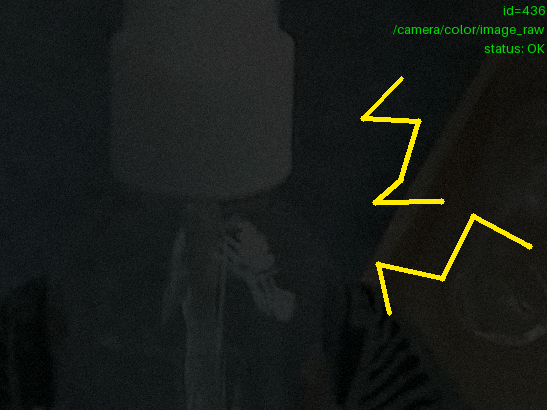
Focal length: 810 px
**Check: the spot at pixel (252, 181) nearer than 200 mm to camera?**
yes

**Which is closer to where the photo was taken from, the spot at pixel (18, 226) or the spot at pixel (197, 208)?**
spot at pixel (197, 208)

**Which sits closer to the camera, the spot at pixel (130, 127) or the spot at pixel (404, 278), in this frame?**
spot at pixel (130, 127)

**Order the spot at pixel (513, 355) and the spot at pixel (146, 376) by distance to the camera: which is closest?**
spot at pixel (146, 376)

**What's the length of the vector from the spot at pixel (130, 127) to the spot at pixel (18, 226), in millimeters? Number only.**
226

